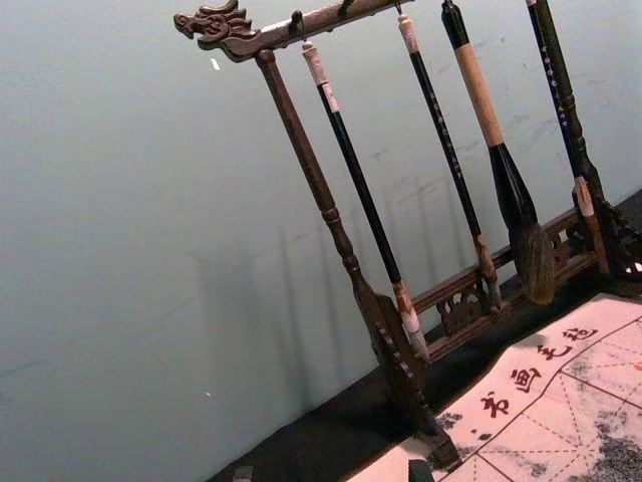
Could you estimate how far the spot at pixel column 117, row 274 is from the camera?
11.7 inches.
In three-dimensional space, how far apart are the spot at pixel column 311, row 180 and the spot at pixel column 466, row 299?
5.6 inches.
Can you estimate how far the spot at pixel column 438, row 367 is from the sheet at column 523, row 403?
2.3 inches.
Okay, the sheet at column 523, row 403 versus the spot at pixel column 189, row 308: which one's closer to the camera?
The sheet at column 523, row 403.
Could you work out the distance between the spot at pixel column 117, row 274 and the spot at pixel column 283, row 379?
6.3 inches.
